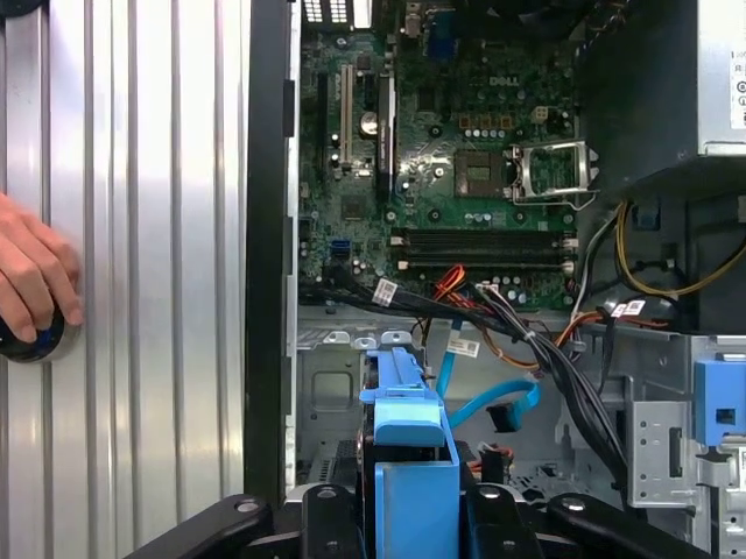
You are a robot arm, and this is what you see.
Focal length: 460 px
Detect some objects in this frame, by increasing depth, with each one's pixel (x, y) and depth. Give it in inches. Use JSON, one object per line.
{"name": "black cable bundle", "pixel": [585, 407], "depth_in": 12.0}
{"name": "green computer motherboard", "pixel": [406, 176], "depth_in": 16.0}

